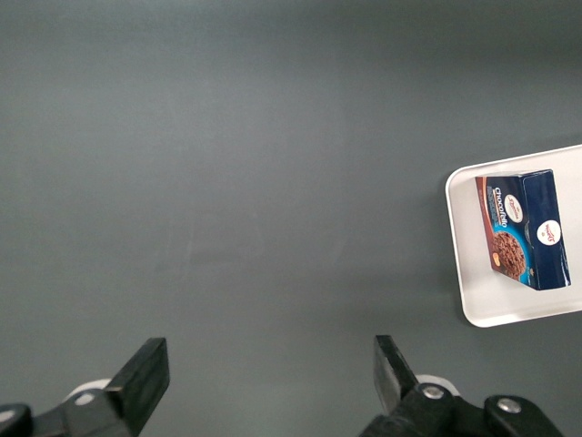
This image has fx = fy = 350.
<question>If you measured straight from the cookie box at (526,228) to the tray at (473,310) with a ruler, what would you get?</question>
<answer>18.9 centimetres</answer>
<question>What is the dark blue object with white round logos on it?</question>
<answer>A box of chocolate cookies</answer>
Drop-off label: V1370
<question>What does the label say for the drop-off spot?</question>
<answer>The drop-off label is V1370.</answer>
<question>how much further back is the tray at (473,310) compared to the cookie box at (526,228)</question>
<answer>12.9 centimetres</answer>
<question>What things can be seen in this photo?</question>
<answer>A cookie box, a white tray, a grey surface and black gripper fingers</answer>
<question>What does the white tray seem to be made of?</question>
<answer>Plastic, by the look of it</answer>
